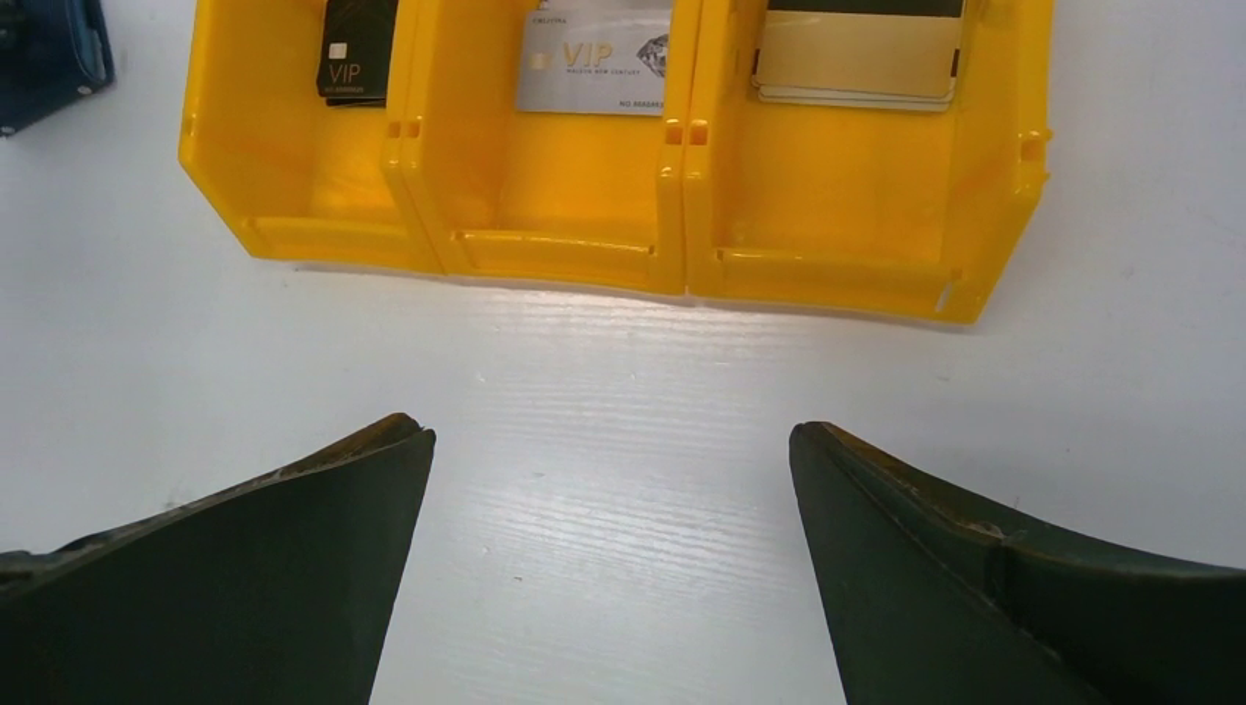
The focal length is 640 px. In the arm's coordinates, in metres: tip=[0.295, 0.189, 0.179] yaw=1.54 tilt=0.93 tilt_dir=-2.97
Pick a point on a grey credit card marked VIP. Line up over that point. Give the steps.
Grey credit card marked VIP: pixel (594, 50)
Where the gripper would land: (700, 397)
Error right in the picture ≈ -0.054 m
Error up in the picture ≈ 0.177 m
Picture right, in the arm's axes = (cos(yaw), sin(yaw)) = (cos(1.54), sin(1.54)) = (0.031, 1.000)
Picture up, in the arm's axes = (-sin(yaw), cos(yaw)) = (-1.000, 0.031)
Move = error right · picture right + error up · picture up = -0.054 · (0.031, 1.000) + 0.177 · (-1.000, 0.031) = (-0.179, -0.049) m
Goal = tip + move = (0.295, 0.189) + (-0.179, -0.049) = (0.116, 0.140) m
Distance to move = √((-0.179)² + (-0.049)²) = 0.186 m
Lined up before moving (within 0.02 m)? 0.186 ≥ 0.02, so no
